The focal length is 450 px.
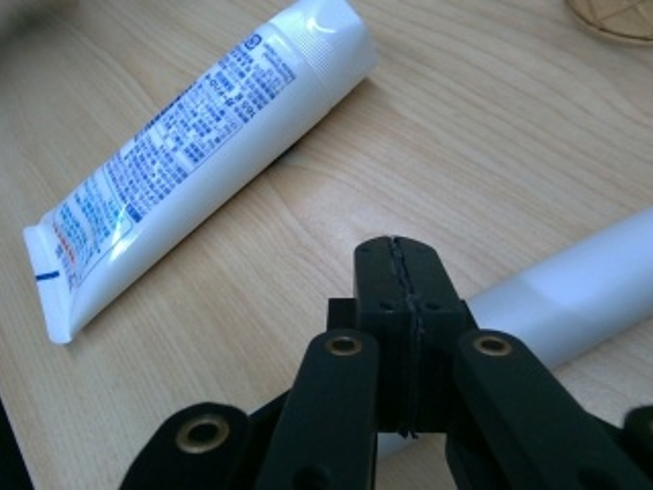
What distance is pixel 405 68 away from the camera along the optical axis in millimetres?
184

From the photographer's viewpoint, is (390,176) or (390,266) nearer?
(390,266)

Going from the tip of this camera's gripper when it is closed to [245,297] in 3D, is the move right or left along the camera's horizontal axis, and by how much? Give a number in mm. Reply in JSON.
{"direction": "left", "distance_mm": 43}

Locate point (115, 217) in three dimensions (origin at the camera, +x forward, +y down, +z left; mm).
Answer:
(160, -10, 74)

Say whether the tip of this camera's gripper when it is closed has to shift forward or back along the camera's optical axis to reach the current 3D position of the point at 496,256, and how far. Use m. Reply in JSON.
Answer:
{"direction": "forward", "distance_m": 0.024}

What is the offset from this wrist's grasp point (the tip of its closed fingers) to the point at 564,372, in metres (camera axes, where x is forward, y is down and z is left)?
(0.003, 0.028, -0.048)

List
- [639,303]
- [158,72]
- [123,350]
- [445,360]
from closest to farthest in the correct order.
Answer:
1. [445,360]
2. [639,303]
3. [123,350]
4. [158,72]

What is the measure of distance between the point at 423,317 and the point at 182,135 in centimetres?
11.8

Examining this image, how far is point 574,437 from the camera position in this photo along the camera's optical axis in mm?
49

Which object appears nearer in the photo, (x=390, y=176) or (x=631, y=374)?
(x=631, y=374)

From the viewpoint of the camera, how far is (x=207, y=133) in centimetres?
15.5

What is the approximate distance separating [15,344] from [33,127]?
125mm

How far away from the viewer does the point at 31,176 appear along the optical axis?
22.2 centimetres

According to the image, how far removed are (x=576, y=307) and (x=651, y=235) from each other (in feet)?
0.095

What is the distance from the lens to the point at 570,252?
0.120 meters

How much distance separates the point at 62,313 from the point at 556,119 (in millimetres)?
190

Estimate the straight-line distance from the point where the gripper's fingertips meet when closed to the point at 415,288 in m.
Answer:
0.032

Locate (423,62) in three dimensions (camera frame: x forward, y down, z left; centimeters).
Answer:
(18.2, -7.6, -4.1)

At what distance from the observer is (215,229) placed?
0.567 ft

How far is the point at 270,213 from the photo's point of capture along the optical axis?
0.554ft

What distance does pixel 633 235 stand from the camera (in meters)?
0.113

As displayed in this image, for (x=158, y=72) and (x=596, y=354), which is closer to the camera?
(x=596, y=354)

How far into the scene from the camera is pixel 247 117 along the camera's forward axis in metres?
0.154

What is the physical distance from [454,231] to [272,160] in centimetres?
7.5

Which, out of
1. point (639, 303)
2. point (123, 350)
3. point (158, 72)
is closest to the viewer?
point (639, 303)

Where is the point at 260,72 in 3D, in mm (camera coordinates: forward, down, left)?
(153, -59, 22)

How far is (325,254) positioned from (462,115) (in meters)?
0.074
